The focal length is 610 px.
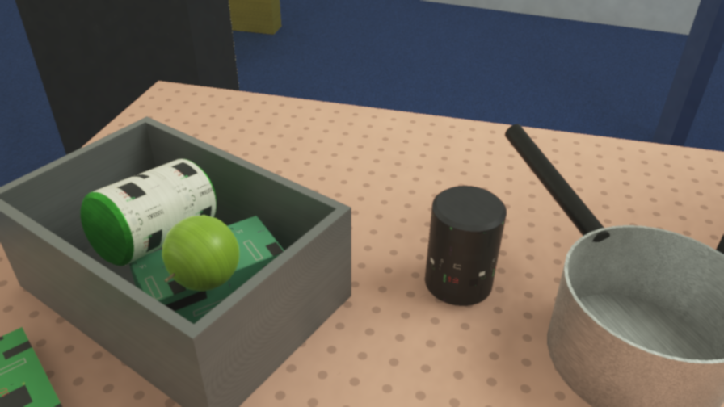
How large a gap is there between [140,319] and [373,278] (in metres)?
0.27

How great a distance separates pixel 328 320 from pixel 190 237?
184mm

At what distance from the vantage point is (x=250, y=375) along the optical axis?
545mm

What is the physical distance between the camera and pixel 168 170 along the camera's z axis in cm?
60.1

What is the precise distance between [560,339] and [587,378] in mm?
42

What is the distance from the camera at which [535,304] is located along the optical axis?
2.137 ft

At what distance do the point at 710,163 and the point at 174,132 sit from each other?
0.74 metres

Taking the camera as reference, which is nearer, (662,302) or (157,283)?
(157,283)

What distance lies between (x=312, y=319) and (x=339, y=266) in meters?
0.06

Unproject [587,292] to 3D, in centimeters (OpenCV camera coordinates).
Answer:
(24.0, 9.5, 65.3)

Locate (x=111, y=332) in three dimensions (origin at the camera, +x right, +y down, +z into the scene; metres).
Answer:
(-0.229, 0.118, 0.559)

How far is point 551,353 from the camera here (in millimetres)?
592

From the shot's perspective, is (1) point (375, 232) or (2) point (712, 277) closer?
(2) point (712, 277)

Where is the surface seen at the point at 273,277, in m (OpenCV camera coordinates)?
(-0.075, 0.062, 0.517)

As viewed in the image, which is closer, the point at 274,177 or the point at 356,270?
the point at 274,177

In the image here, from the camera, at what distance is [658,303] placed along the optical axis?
646mm

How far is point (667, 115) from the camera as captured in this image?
7.689 feet

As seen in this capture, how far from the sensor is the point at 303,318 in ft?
1.93

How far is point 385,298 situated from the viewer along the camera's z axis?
656 millimetres

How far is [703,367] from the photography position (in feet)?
1.57

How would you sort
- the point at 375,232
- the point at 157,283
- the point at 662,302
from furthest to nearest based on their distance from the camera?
the point at 375,232 > the point at 662,302 > the point at 157,283

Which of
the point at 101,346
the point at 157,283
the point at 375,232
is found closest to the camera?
the point at 157,283

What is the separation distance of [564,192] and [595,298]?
4.74 inches
